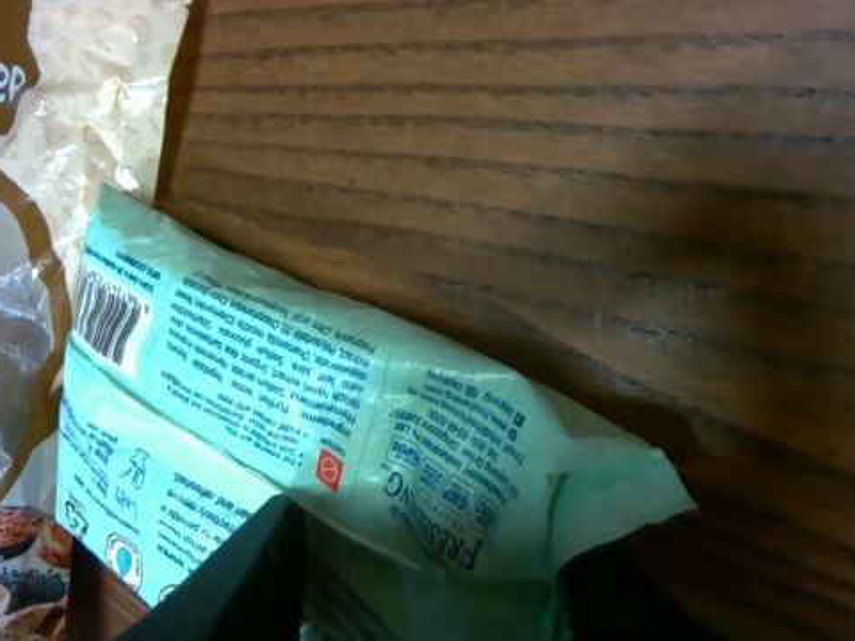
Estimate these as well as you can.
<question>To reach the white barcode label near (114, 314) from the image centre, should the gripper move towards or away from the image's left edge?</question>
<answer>towards</answer>
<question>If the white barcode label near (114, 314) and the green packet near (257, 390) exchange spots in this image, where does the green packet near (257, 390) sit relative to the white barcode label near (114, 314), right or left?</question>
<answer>left</answer>
